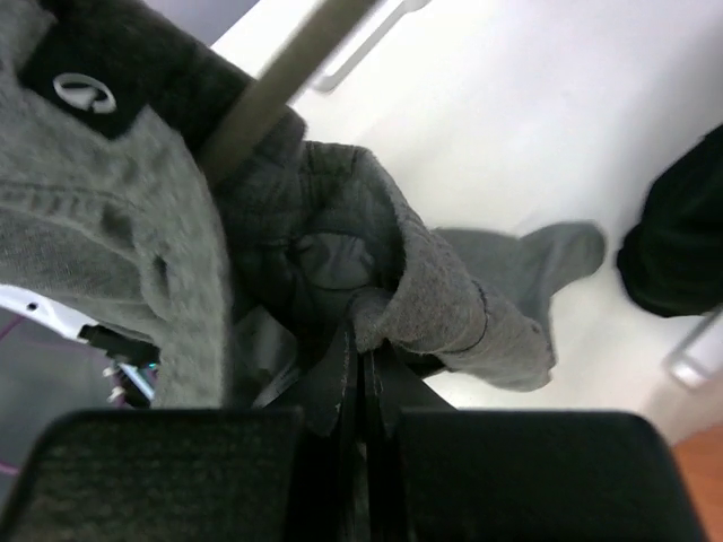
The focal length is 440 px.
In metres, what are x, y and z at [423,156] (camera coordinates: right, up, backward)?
(0.066, 0.137, -0.508)

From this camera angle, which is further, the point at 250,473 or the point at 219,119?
the point at 219,119

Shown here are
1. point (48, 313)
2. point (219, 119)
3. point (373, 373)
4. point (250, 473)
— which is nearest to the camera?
point (250, 473)

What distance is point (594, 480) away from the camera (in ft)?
0.10

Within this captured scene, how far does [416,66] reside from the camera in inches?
21.32

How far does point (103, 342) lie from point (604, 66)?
0.59m

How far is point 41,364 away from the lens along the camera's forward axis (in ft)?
1.61

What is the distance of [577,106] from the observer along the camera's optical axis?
505 mm

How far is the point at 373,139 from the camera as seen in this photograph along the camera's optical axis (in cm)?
52.1

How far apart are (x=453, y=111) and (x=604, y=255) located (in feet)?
0.77

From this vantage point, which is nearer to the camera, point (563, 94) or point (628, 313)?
point (628, 313)

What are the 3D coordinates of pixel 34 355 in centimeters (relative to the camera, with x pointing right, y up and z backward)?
(-37.6, -9.0, -49.6)

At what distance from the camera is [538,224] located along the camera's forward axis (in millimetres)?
473

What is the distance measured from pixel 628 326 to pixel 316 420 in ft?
1.49

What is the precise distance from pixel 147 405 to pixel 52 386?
0.383 feet

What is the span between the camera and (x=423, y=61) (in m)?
0.54

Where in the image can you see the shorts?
[452,306]

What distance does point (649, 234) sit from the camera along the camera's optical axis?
0.36 m
